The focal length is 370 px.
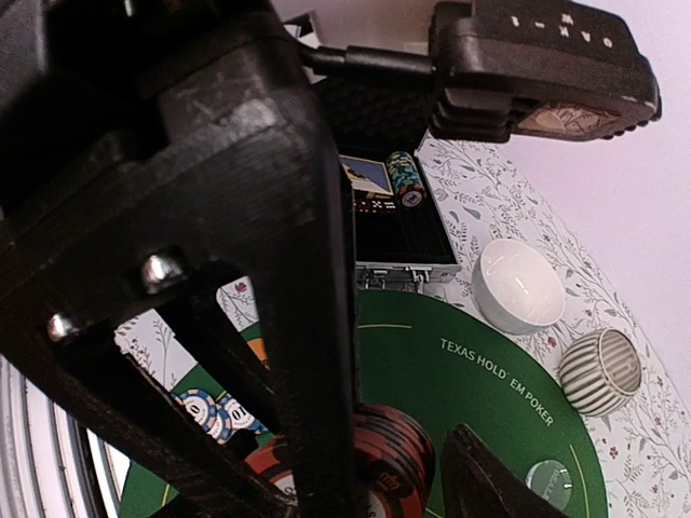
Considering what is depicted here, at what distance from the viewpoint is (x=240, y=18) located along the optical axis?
0.03 m

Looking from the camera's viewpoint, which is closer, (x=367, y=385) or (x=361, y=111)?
(x=367, y=385)

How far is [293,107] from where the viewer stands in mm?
35

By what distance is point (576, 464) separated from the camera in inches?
12.14

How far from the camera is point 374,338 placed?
35.2 cm

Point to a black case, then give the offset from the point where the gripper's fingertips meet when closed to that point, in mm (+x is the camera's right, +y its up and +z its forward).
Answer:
[394, 232], offset (55, 81, 340)

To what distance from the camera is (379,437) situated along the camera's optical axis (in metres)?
0.07

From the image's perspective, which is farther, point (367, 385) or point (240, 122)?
point (367, 385)

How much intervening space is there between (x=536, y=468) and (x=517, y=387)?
94mm

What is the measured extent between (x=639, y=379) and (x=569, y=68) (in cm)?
43.2

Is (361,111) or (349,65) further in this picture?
(361,111)

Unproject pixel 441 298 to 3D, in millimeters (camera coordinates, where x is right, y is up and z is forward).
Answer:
(107, -48, 410)

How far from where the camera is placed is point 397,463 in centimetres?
6.4

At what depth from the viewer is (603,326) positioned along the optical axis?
17.78 inches

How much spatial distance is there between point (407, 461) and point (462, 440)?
21 millimetres

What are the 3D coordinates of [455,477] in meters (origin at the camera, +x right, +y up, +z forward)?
(0.028, -0.058, 0.081)

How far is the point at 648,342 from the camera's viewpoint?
45.8 centimetres

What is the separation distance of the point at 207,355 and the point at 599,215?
2.101 ft
